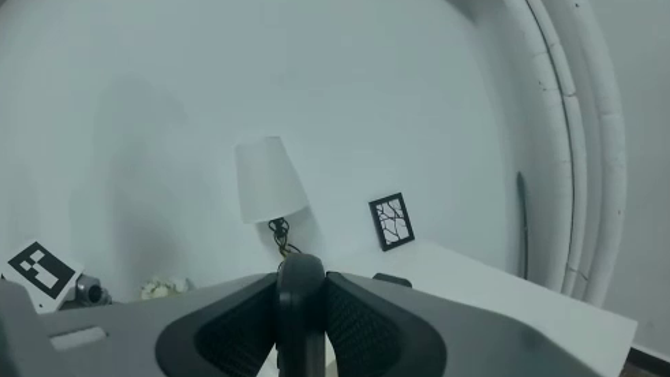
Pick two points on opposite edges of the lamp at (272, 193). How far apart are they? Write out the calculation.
True size ≈ 27.4 cm
Edge pixels: (266, 138), (280, 252)
Apparent size = √((280 − 266)² + (252 − 138)²) = 115 px
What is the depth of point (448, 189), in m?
0.655
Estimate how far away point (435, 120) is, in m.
0.650
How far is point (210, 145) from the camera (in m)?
0.537
